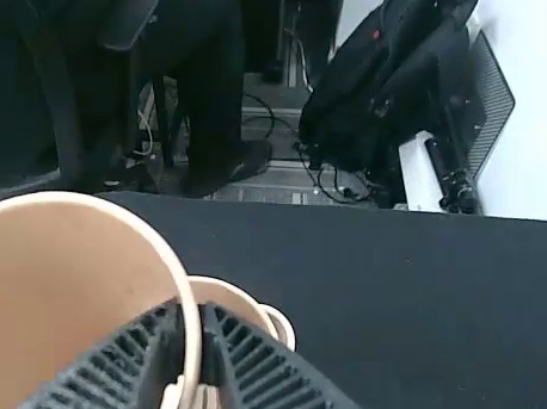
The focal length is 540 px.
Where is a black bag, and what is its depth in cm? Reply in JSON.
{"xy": [403, 60], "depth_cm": 90.7}
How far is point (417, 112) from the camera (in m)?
0.945
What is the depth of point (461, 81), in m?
0.905
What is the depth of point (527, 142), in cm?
78.6
